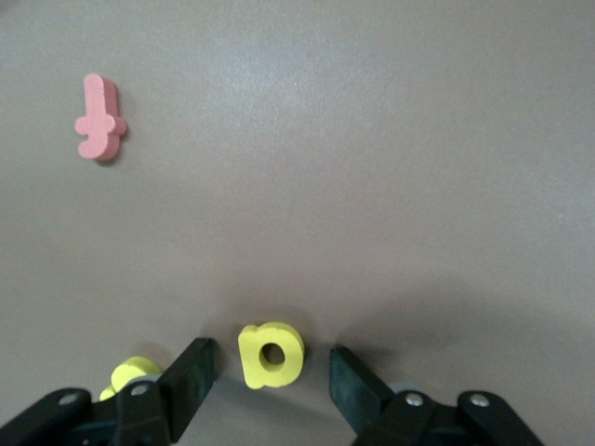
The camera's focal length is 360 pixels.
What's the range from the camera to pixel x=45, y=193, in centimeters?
15.6
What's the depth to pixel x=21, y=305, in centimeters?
16.1
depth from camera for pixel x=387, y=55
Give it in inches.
5.4
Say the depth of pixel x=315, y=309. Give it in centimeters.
14.6
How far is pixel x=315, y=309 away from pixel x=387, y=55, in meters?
0.104
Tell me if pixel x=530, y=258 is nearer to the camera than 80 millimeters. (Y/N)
N.
